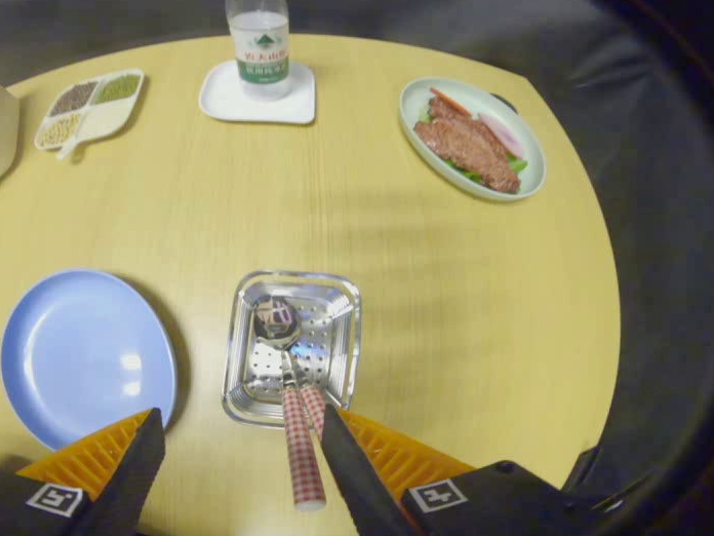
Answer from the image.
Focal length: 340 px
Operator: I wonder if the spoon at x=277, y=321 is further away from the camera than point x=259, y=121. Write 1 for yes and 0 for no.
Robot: 0
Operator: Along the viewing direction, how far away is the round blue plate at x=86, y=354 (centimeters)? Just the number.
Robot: 23.0
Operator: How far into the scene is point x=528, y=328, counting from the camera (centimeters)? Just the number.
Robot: 33.6
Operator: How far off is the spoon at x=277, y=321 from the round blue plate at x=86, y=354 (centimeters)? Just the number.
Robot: 19.5
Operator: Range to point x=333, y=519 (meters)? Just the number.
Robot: 0.243
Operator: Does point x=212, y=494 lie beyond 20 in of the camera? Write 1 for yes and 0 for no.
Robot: 0
